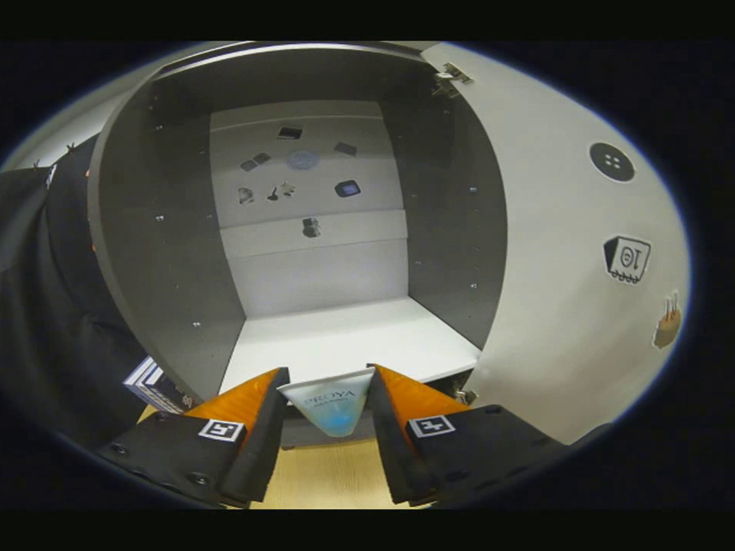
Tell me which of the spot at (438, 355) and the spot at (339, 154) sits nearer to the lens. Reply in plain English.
the spot at (438, 355)
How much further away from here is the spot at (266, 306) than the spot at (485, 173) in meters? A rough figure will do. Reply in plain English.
0.23 metres.
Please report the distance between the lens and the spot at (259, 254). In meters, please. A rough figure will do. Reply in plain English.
It's about 0.44 metres away.
